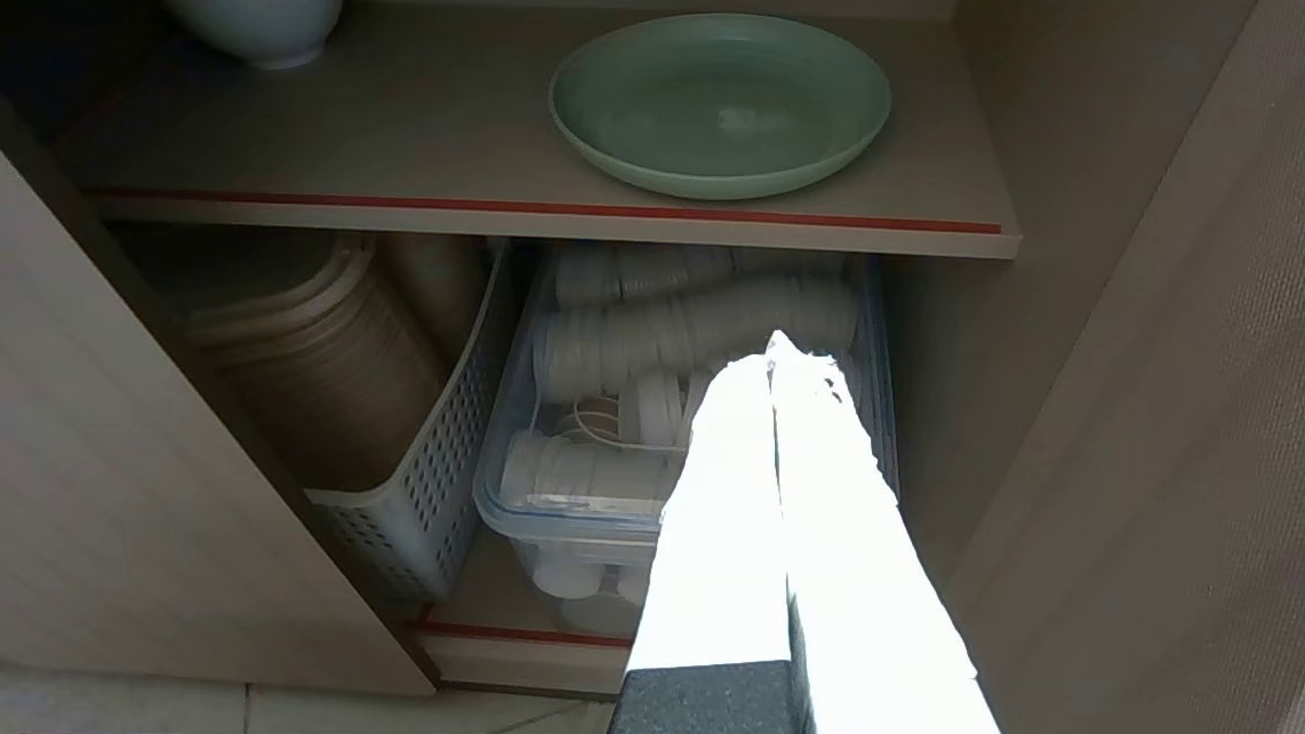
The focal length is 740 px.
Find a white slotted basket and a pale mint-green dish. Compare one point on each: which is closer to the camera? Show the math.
White slotted basket: pixel (405, 521), depth ≈ 59.5 cm
Pale mint-green dish: pixel (720, 106), depth ≈ 46.9 cm
Comparison: 46.9 < 59.5
Closer to the camera: pale mint-green dish
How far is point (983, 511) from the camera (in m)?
0.41
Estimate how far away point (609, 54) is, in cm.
47.8
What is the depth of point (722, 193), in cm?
38.7
